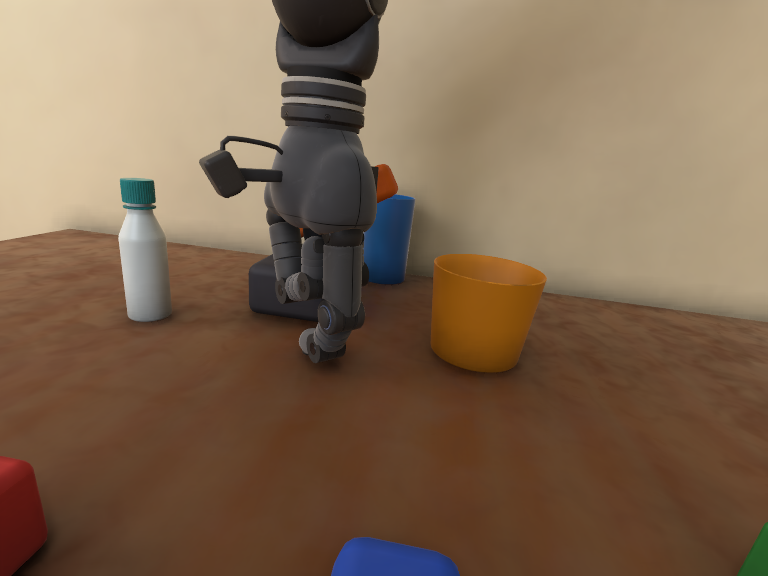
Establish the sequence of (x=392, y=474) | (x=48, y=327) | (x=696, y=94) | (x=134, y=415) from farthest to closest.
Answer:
1. (x=696, y=94)
2. (x=48, y=327)
3. (x=134, y=415)
4. (x=392, y=474)

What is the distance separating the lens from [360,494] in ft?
0.685

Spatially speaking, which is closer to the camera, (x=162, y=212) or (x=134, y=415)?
(x=134, y=415)

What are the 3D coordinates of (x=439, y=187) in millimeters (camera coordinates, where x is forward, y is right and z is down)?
(581, 83, -150)

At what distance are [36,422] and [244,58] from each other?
52.9cm

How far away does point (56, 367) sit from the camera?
291 mm

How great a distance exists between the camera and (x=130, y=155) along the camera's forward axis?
635mm

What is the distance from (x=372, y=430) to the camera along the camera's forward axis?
25.8 cm

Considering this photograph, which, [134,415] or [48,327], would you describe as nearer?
[134,415]

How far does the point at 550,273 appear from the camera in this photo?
59.6 cm

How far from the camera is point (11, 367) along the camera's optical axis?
0.936ft

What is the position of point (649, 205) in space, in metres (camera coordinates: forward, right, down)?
(0.548, 0.372, -0.116)

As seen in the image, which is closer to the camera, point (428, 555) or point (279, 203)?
point (428, 555)

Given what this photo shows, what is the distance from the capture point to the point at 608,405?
31.5cm

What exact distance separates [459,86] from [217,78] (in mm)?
355

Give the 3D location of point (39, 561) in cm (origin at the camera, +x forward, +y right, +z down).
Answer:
(16.1, -14.2, 11.3)

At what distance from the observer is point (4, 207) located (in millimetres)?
699

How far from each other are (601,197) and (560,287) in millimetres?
141

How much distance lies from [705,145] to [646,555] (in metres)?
0.544

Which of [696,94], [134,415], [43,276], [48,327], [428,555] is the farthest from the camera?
[696,94]

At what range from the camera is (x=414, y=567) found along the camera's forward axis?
5.06 inches

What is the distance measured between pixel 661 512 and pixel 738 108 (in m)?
0.543

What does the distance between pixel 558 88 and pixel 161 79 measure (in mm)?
576
